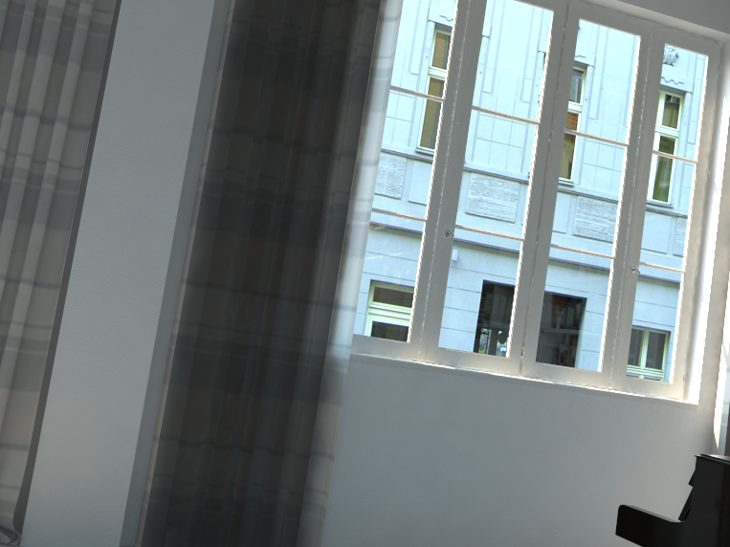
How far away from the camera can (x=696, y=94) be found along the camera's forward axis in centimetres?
463

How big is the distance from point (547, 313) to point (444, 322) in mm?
569

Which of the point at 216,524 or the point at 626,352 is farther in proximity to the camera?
the point at 626,352

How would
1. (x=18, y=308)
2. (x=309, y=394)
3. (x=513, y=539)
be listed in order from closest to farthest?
(x=18, y=308), (x=309, y=394), (x=513, y=539)

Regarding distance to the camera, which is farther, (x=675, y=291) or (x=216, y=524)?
(x=675, y=291)

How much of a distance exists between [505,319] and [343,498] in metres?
1.18

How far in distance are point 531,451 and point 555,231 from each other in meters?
1.11

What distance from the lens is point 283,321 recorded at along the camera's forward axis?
376 cm

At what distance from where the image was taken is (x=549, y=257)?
4.32m

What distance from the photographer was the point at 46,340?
11.1 feet

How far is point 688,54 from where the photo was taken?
15.2 ft

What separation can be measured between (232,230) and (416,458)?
1365mm

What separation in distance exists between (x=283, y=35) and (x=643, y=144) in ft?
6.69

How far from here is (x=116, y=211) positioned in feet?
11.3

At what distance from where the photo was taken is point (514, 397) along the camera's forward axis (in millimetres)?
4122

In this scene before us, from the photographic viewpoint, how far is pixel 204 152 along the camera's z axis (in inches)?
142

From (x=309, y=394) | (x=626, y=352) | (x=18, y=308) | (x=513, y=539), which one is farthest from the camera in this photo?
(x=626, y=352)

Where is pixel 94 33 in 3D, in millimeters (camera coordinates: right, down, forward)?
(-1138, -1007, 3531)

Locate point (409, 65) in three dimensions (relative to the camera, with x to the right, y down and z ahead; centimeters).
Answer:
(22, -102, 412)

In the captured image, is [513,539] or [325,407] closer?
[325,407]

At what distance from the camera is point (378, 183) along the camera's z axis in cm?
405

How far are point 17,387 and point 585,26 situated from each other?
10.7 feet

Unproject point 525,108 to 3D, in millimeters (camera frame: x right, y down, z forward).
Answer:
(818, -840, 4304)
